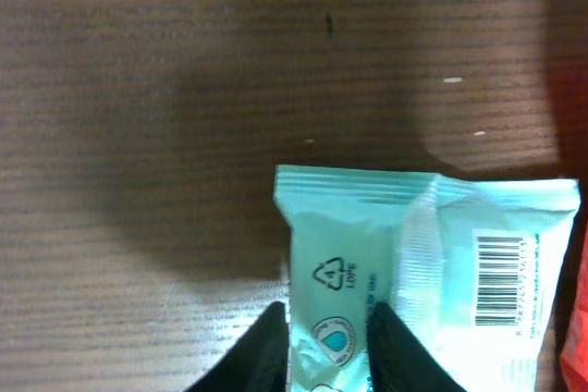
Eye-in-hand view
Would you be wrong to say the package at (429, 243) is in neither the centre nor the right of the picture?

yes

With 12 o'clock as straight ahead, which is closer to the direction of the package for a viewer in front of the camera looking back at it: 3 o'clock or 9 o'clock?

9 o'clock

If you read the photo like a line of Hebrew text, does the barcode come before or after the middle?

before

